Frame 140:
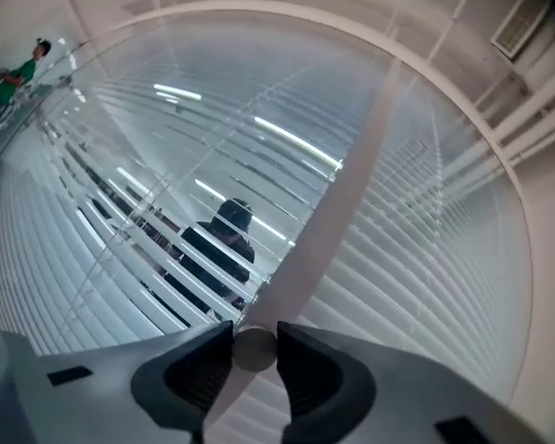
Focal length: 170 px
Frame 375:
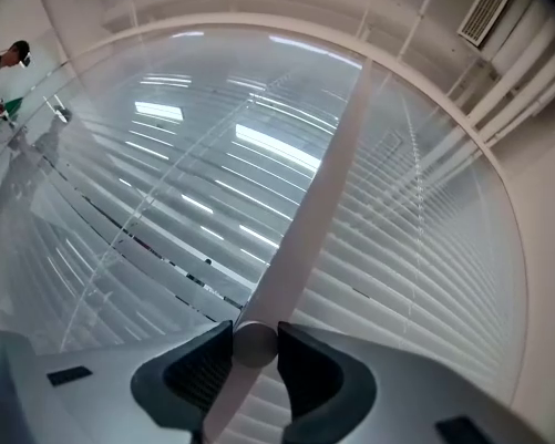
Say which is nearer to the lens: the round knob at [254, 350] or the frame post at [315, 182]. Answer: the round knob
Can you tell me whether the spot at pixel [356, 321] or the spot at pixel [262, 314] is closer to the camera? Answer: the spot at pixel [262, 314]
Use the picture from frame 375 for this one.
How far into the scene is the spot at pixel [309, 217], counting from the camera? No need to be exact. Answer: 6 inches
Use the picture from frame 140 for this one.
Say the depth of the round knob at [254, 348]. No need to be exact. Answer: 4 inches
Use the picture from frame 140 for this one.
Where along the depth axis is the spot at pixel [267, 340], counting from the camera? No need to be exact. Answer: 4 inches
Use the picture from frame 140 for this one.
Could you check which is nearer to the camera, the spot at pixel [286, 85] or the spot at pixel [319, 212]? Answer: the spot at pixel [319, 212]
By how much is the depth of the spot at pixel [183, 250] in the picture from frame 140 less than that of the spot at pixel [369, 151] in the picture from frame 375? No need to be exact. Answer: 5 inches
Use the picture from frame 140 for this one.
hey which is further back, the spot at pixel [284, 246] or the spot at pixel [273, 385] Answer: the spot at pixel [284, 246]
